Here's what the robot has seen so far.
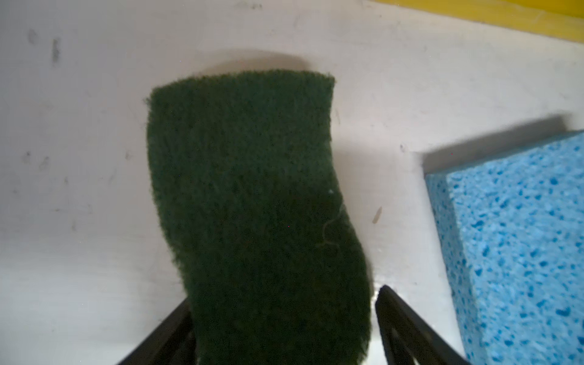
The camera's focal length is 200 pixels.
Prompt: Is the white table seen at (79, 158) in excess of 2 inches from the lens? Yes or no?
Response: yes

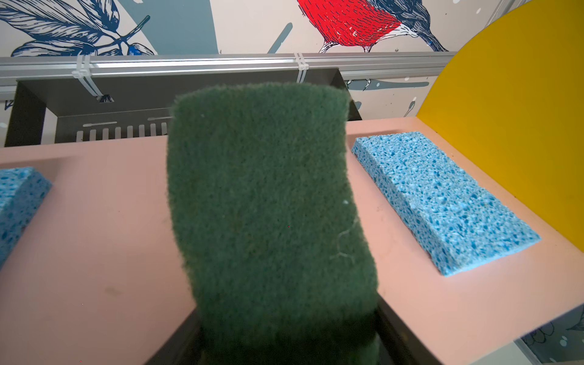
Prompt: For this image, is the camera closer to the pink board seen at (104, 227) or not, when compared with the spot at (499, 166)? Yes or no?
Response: yes

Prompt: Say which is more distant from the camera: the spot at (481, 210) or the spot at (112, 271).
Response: the spot at (481, 210)

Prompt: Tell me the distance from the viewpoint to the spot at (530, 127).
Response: approx. 6.6 inches

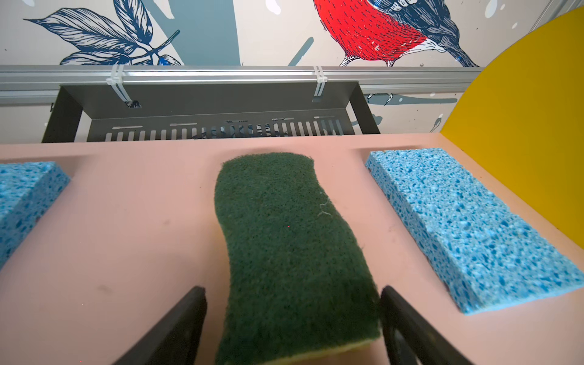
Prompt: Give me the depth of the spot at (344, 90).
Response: approx. 13.5 inches

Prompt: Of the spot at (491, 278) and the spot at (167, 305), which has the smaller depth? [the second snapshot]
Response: the spot at (167, 305)

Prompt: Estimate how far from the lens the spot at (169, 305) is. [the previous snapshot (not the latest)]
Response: approx. 4.0 inches

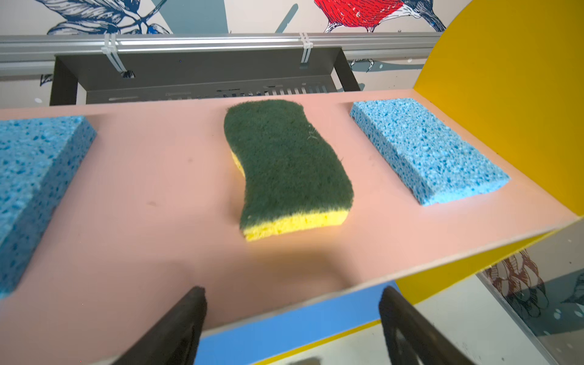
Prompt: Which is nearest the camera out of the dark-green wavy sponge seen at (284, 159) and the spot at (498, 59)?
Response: the dark-green wavy sponge seen at (284, 159)

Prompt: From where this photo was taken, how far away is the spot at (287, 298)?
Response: approx. 4.1 inches

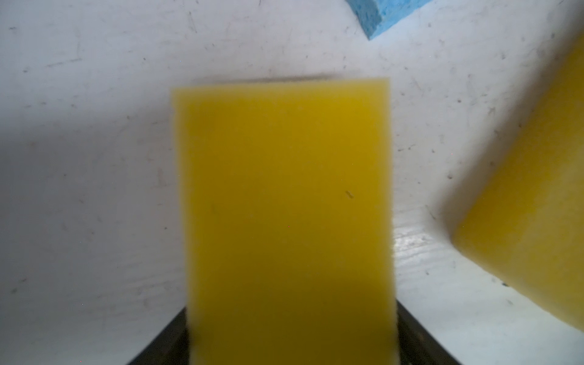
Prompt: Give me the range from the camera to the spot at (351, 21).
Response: approx. 3.6 inches

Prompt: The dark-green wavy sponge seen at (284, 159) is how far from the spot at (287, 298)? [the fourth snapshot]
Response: approx. 2.9 inches

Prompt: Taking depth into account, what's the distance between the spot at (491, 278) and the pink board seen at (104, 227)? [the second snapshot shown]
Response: approx. 9.5 inches

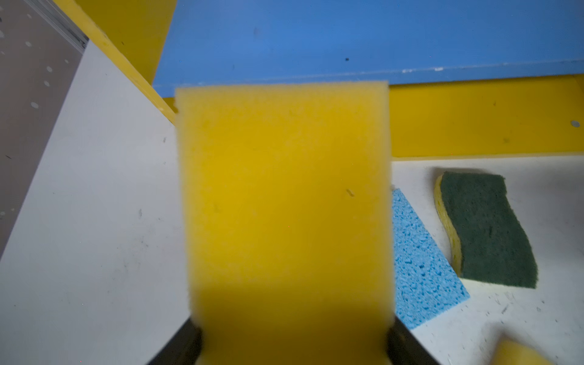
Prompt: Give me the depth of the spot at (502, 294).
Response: approx. 8.4 inches

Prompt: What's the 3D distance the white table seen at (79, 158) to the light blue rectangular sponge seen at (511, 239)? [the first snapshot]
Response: approx. 7.5 inches

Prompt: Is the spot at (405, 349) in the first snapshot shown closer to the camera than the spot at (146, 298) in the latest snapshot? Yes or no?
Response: yes

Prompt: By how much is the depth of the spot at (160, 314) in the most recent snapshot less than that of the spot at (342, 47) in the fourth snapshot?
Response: 5.0 inches

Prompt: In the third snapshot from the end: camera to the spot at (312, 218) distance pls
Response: approx. 4.7 inches

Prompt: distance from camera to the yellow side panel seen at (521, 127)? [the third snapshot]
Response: approx. 6.9 inches

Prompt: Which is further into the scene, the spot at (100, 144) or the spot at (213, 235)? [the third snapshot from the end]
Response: the spot at (100, 144)

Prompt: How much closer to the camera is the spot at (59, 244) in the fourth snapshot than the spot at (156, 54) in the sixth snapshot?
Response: 2.1 inches

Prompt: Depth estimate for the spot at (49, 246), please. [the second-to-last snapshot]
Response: approx. 3.9 inches

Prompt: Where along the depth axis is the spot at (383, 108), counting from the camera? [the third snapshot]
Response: approx. 18.0 inches

